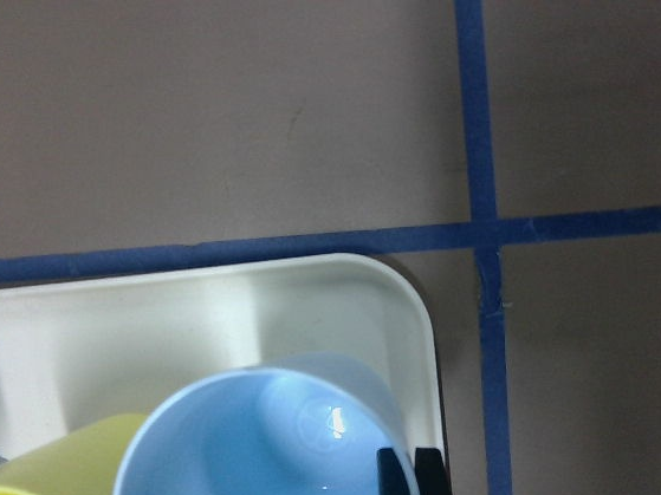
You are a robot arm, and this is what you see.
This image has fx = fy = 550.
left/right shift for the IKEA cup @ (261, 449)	5.3 cm left
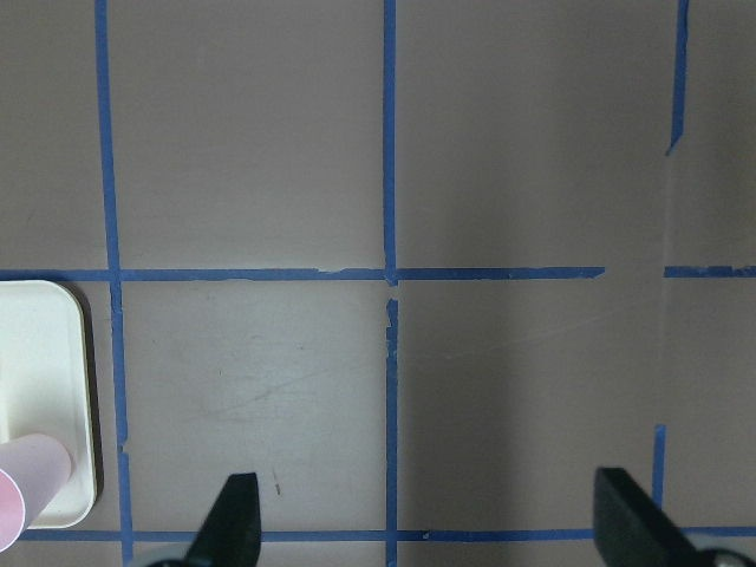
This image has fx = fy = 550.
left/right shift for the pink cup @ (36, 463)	29.3 cm left
